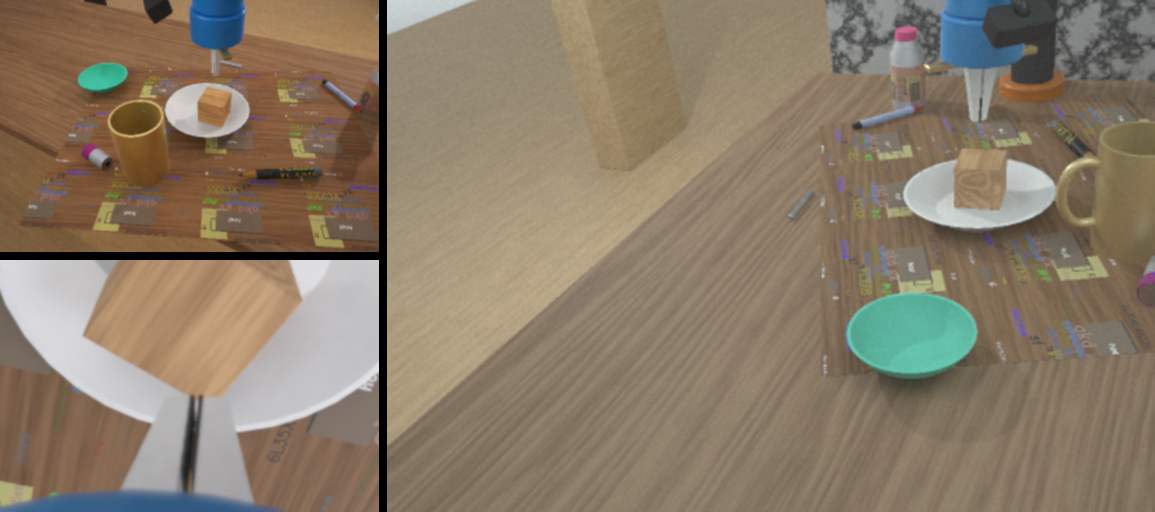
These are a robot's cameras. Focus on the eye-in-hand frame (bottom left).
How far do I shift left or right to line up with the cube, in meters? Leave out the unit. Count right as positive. -0.004
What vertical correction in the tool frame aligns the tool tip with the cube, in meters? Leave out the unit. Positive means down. -0.009
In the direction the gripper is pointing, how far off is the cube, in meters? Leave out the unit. 0.047
